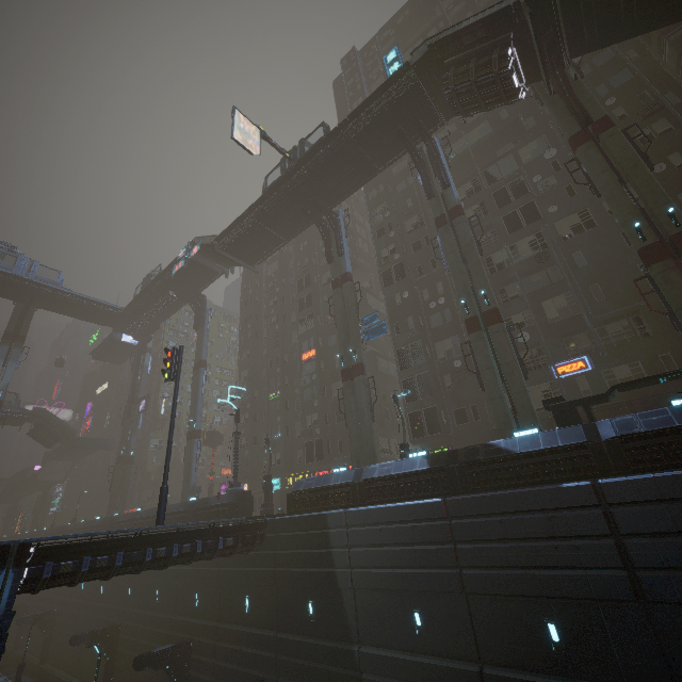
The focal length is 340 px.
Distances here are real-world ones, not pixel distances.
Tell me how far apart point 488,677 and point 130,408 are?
5472 cm

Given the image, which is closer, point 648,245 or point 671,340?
point 648,245

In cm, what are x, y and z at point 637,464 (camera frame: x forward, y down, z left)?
(1245, 449, -1083)

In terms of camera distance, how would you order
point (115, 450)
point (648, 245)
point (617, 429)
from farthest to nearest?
1. point (115, 450)
2. point (648, 245)
3. point (617, 429)

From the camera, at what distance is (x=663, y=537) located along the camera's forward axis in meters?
11.2

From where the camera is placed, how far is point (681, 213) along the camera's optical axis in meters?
16.7

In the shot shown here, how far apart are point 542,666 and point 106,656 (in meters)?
35.6

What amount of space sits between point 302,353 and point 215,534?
2280cm

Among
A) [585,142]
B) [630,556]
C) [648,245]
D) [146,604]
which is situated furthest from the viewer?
[146,604]

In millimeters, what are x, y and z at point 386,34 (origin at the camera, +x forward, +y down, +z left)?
(51062, -45876, -6782)

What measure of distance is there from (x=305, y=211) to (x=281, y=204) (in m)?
2.29

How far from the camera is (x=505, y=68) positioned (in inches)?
800

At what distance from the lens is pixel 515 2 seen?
18750 millimetres

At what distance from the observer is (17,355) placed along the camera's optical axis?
44.8 metres

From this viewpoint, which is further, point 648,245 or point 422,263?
point 422,263

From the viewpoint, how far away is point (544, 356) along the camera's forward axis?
2492 centimetres

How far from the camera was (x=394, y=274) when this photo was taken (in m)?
34.6

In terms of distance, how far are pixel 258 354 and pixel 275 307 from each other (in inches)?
280

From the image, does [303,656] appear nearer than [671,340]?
Yes

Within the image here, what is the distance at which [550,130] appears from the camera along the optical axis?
29.6 meters

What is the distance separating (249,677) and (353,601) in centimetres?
905

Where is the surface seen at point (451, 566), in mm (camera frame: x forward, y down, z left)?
(14773, 9764, -4778)

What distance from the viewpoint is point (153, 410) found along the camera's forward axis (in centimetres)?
6600
